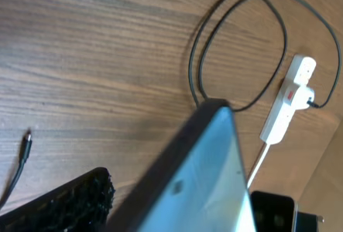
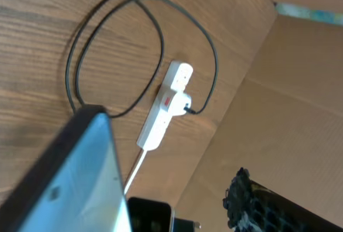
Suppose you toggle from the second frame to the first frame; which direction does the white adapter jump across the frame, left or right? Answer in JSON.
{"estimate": "right"}

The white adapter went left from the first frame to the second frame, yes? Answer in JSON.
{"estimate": "yes"}

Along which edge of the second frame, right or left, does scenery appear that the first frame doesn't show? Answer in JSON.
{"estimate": "right"}

